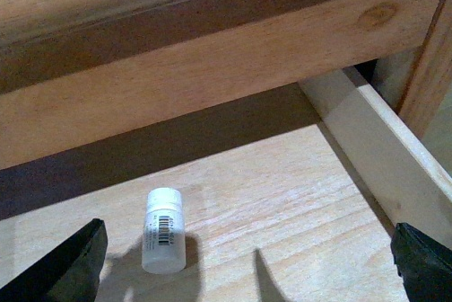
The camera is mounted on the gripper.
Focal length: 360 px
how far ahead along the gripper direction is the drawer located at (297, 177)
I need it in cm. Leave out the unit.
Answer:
17.1
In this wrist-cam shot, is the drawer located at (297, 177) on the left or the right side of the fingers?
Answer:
right
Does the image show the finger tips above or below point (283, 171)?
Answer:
below
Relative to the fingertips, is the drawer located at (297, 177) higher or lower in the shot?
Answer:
higher
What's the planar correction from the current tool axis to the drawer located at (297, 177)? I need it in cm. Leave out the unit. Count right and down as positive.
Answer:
5.9, 9.1
